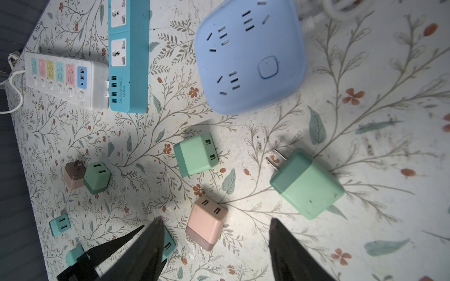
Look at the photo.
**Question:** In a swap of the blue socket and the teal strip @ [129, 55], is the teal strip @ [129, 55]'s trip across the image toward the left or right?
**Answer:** right

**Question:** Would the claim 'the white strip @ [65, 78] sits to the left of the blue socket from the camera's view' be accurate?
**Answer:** yes

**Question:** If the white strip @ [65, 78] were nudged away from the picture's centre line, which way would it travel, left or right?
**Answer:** left

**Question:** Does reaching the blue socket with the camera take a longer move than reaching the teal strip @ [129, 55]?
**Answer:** no

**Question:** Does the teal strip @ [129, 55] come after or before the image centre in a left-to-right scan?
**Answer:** before

